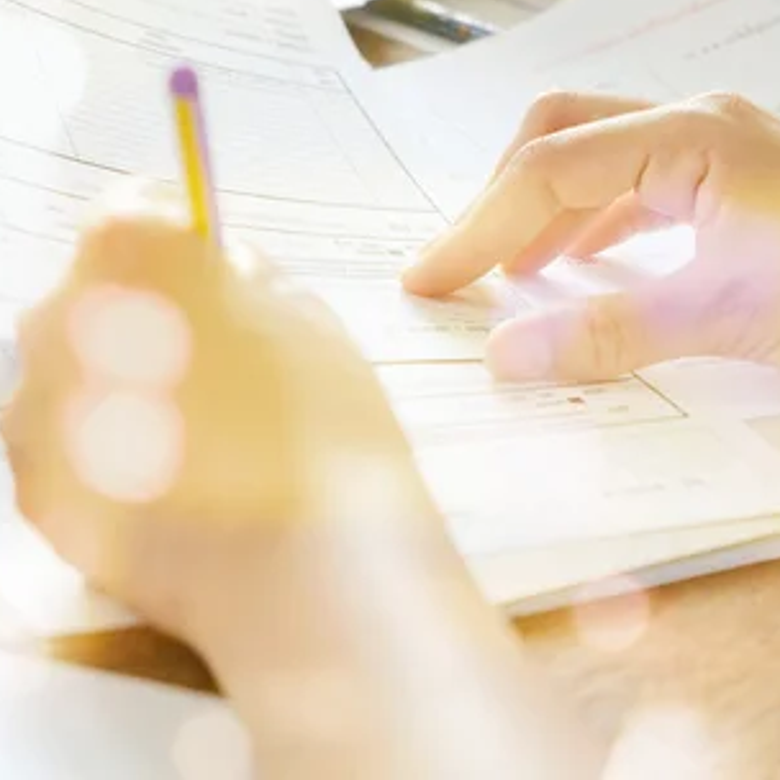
the pencil near (196, 152) width (real)	6 mm
estimated depth of the pencil near (196, 152)	569 mm
